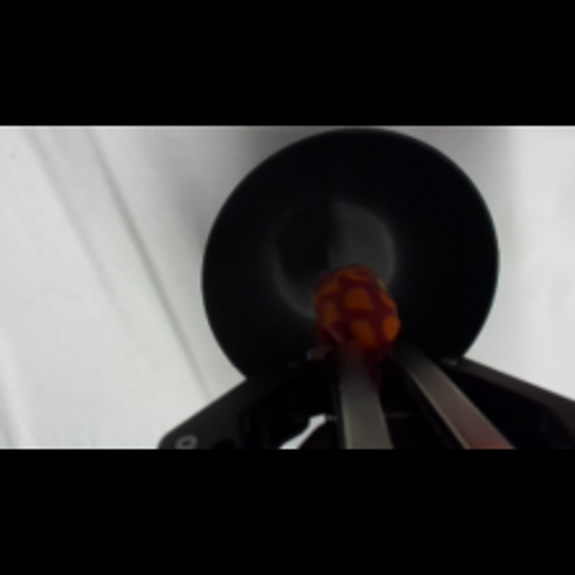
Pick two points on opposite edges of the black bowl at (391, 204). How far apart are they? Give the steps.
Real size ≈ 16.9 cm
Opposite edges: (206, 259), (495, 235)
Size in the image = √((495 - 206)² + (259 - 235)²) = 290 px
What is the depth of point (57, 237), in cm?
23.5
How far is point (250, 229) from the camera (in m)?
0.21
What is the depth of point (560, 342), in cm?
27.0
